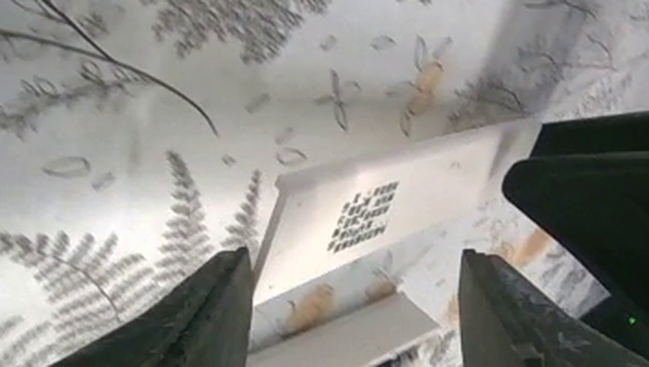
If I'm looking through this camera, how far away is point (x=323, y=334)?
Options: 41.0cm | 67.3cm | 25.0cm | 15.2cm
25.0cm

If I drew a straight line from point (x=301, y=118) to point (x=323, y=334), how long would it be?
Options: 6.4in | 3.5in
3.5in

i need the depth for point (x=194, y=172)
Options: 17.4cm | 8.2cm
17.4cm

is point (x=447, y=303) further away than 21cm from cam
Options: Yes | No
Yes

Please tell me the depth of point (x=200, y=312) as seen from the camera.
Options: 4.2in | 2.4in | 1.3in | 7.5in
4.2in

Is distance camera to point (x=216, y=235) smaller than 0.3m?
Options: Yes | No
Yes

